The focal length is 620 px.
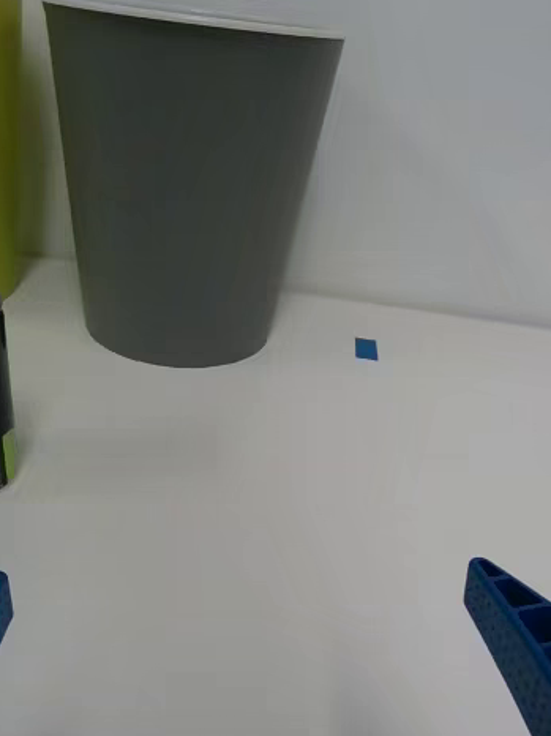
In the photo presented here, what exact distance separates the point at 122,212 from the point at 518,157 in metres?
0.361

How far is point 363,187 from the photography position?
584 millimetres

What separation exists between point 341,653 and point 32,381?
0.276 m

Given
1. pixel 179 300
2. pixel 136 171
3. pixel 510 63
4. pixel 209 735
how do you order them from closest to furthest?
pixel 209 735, pixel 136 171, pixel 179 300, pixel 510 63

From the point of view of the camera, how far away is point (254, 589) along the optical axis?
29.2 cm

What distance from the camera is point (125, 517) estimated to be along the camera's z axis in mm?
320

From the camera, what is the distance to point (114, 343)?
1.537 ft

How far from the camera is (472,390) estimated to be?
50.1cm

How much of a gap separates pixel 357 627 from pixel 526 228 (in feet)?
1.468

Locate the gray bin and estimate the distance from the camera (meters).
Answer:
(188, 182), 0.390 meters

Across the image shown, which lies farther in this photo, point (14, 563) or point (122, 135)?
point (122, 135)

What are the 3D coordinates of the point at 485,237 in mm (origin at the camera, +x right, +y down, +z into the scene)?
(196, -121, 603)

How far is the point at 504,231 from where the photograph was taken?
60.0 centimetres

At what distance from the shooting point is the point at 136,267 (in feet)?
1.393

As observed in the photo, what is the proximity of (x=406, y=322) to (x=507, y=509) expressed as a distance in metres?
0.257

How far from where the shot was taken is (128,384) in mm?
435

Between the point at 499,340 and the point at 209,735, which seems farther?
the point at 499,340

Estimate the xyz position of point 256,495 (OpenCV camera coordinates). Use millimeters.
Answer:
(-11, 73, 352)
